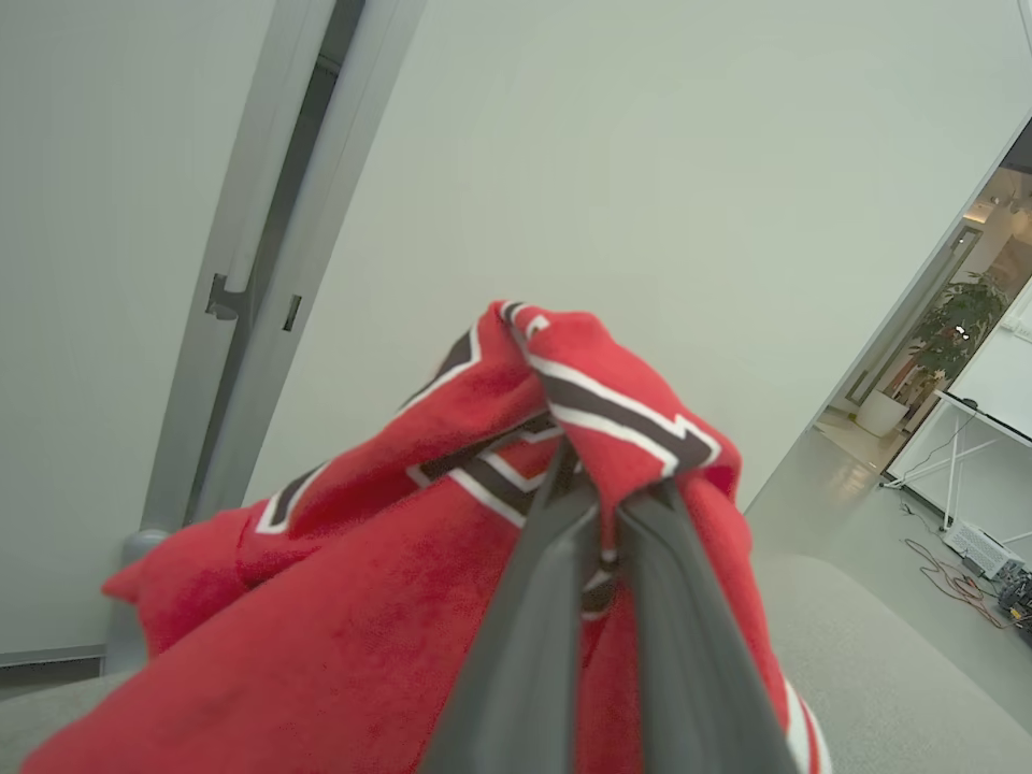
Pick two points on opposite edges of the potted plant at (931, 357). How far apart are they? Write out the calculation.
Actual span: about 139.1 cm
Endpoints: (875, 433), (989, 279)
Span in the image = sqrt((989 - 875)^2 + (433 - 279)^2) = 192 px
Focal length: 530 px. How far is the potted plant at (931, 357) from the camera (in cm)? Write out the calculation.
Distance = focal length * actual span / span in the image = 530 * 139.1 / 192 = 384.0 cm
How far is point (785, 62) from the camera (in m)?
0.556
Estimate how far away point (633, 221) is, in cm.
57.6
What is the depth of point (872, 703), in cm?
64.6
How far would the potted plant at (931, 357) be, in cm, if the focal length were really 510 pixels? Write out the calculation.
Distance = focal length * actual span / span in the image = 510 * 139.1 / 192 = 369.5 cm
